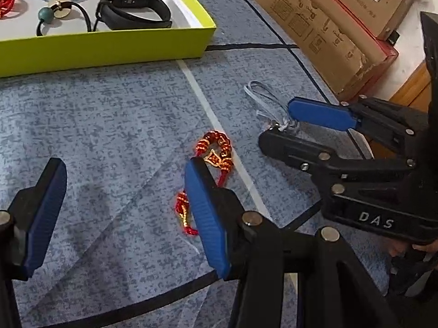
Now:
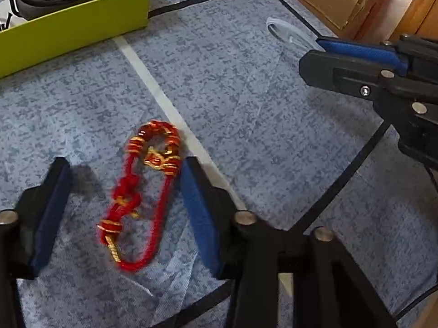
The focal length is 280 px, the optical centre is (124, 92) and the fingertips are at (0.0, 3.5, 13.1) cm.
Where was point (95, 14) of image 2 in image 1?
[168, 38]
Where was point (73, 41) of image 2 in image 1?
[147, 55]
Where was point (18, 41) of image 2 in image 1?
[105, 42]
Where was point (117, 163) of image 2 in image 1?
[180, 152]
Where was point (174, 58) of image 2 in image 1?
[220, 87]
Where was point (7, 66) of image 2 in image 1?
[91, 59]
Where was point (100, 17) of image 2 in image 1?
[171, 41]
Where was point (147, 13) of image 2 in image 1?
[205, 48]
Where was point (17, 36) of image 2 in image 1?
[105, 38]
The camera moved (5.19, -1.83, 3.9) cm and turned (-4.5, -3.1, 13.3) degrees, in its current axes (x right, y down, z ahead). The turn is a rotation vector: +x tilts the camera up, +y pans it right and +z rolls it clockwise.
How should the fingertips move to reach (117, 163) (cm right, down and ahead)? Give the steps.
Same point in image 1: (180, 152)
Lens distortion: small
Corrected for the turn = (180, 152) rotated by (4.5, 3.1, -13.3) degrees = (205, 114)
Shift in x = 205 − 117 = 88 px
Pixels from centre = 205 − 124 = 81 px
Depth = (focal length × move right − pixels from centre × move ahead) / shift = (280 × 5.19 − 81 × 3.9) / 88 = (1453.2 − 315.9) / 88 = 1137.3 / 88 = 12.9 cm
Right of the camera = (x − centre x) × depth / focal length = (117 − 124) × 12.9 / 280 = -0.3 cm
Down from the camera = (y − centre y) × depth / focal length = (163 − 92) × 12.9 / 280 = 3.3 cm
Offset = (right, down, depth) − fingertips = (-0.3, 3.3, 12.9) − (0.0, 3.5, 13.1) = (-0.3, -0.2, -0.2) cm
Between the fingers? yes
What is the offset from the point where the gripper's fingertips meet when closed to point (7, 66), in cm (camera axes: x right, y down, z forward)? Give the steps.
Same point in image 1: (91, 59)
Lens distortion: too large to triangulate
Estimated depth ≈ 14.8 cm
Right of the camera ≈ -6.6 cm
Down from the camera ≈ -1.5 cm
Offset = (right, down, depth) − fingertips = (-6.6, -1.5, 14.8) − (0.0, 3.5, 13.1) = (-6.6, -5.0, 1.7) cm
Between the fingers? no
